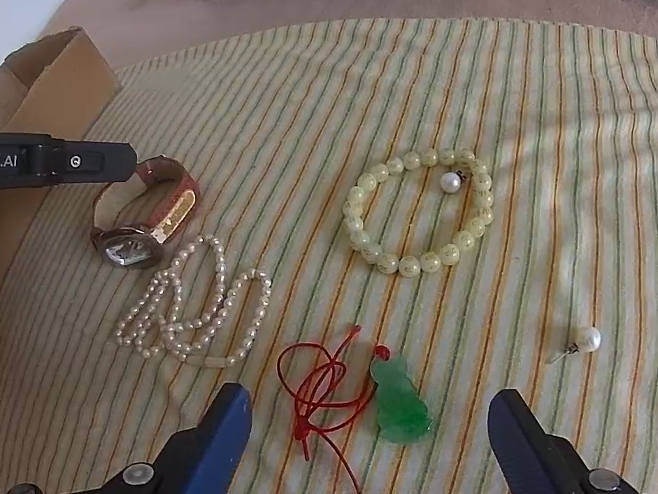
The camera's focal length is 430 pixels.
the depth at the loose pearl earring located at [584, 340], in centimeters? It's 13 cm away.
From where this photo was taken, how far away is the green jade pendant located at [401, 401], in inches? About 5 in.
